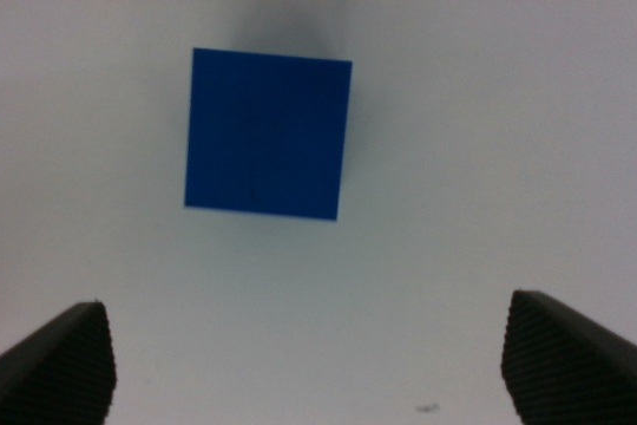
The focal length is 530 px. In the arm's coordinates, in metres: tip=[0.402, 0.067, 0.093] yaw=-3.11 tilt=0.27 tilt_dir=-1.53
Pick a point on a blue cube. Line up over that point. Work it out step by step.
Blue cube: at (269, 99)
Going straight down, the gripper lands at: (303, 272)
Error right in the image ~ -0.012 m
Error up in the image ~ 0.065 m
Image right, in the arm's axes = (cos(yaw), sin(yaw)) = (cos(-3.11), sin(-3.11)) = (-1.000, -0.032)
Image up, in the arm's axes = (-sin(yaw), cos(yaw)) = (0.032, -1.000)
Move = error right * image right + error up * image up = -0.012 * (-1.000, -0.032) + 0.065 * (0.032, -1.000) = (0.014, -0.065) m
Target = tip + move = (0.402, 0.067) + (0.014, -0.065) = (0.416, 0.002) m
Distance to move = sqrt(0.014**2 + (-0.065)**2) = 0.066 m
Lined up before moving (within 0.02 m)? 0.066 >= 0.02, so no
